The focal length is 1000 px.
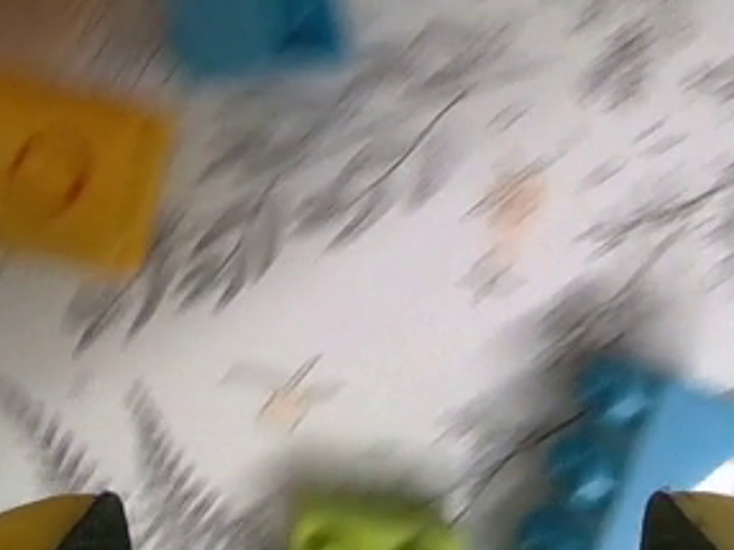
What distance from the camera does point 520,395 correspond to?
0.210 metres

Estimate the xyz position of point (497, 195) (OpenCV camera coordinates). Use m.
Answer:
(0.027, -0.017, 0.207)

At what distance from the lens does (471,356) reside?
20.8cm

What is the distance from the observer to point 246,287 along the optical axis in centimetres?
20.3

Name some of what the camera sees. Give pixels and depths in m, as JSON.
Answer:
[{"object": "blue brick", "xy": [615, 520], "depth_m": 0.180}]

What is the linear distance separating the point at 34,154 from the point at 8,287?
0.132 feet

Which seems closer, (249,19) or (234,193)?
(249,19)

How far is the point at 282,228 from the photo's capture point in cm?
20.3

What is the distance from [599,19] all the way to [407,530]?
11.0 centimetres

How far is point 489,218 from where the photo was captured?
0.207m

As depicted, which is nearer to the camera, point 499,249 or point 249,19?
point 249,19

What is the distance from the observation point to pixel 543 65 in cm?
20.6

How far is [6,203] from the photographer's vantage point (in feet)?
0.557

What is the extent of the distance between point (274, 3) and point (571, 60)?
0.224ft

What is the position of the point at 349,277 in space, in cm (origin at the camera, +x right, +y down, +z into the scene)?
(-0.4, 0.0, 20.5)

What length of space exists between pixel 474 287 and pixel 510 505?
4.5 centimetres

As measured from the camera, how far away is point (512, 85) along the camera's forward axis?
205 millimetres
